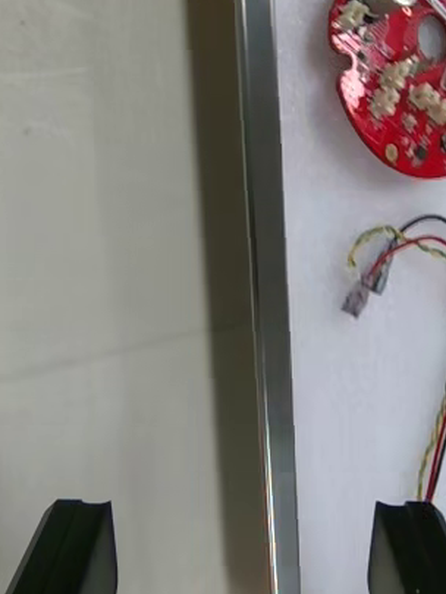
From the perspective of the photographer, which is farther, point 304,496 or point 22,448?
point 304,496

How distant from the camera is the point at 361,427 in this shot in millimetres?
262

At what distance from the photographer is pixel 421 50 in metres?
0.209

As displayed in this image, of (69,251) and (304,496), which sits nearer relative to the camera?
(69,251)

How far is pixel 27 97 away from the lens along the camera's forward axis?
170 mm

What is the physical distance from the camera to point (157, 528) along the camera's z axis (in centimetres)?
23.2

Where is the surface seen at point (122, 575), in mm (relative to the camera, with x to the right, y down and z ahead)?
(-38, 105, 232)

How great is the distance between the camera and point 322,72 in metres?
0.207

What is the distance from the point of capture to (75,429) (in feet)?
0.676

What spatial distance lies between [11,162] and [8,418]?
82mm

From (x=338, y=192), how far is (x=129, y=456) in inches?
4.98

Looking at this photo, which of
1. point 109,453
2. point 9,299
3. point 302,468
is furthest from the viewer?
point 302,468

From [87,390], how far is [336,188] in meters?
0.119

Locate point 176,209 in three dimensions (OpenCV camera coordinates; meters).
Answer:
(-0.016, -0.031, 0.199)

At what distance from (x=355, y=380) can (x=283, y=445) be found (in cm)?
5.8

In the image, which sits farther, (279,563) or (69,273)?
(279,563)

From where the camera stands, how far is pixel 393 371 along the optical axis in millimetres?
261

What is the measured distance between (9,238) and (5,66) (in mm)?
51

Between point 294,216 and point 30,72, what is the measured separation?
0.105 metres

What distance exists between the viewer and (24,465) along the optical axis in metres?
0.199

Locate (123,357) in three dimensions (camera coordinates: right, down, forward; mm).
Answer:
(-34, 20, 206)

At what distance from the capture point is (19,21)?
16.3cm

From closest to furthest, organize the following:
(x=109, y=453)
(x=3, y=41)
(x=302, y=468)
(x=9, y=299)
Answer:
(x=3, y=41)
(x=9, y=299)
(x=109, y=453)
(x=302, y=468)
